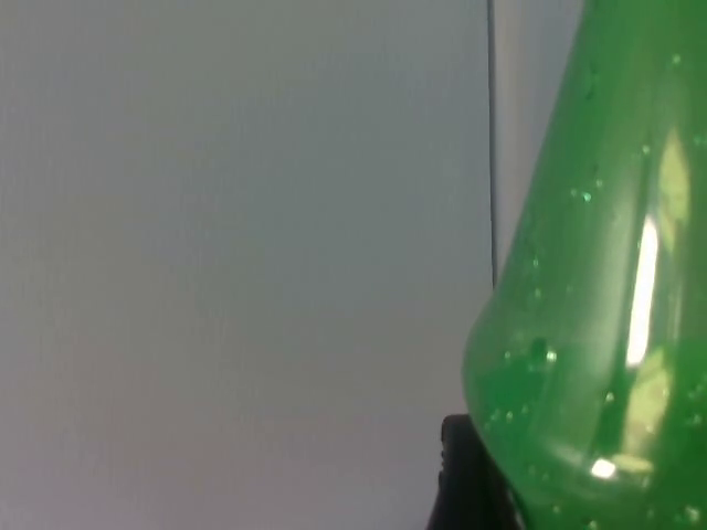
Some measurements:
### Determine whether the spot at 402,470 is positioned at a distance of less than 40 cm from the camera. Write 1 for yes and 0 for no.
1

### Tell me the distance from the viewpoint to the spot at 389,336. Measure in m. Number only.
0.272

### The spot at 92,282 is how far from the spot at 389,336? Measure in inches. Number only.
4.5

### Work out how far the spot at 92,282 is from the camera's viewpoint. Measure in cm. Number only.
22.1

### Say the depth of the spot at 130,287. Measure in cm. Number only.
22.6

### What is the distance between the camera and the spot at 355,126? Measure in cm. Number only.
24.1

